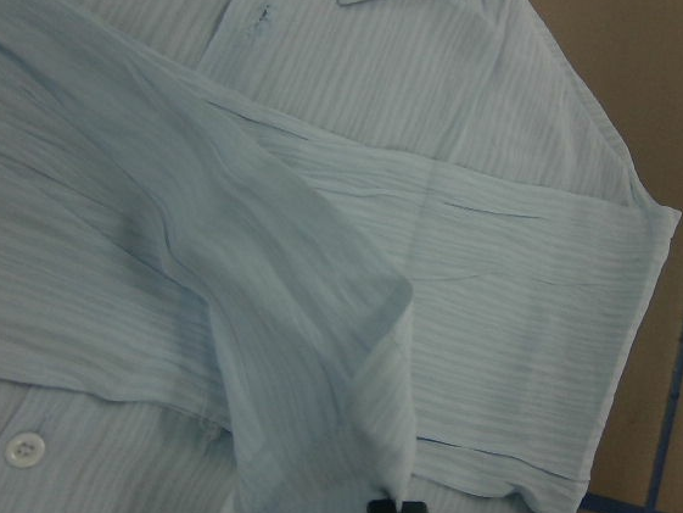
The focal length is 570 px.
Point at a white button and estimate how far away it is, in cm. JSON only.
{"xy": [24, 451], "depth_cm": 19.6}
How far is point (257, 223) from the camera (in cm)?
21.0
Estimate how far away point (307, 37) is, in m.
0.256
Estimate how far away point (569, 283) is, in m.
0.318
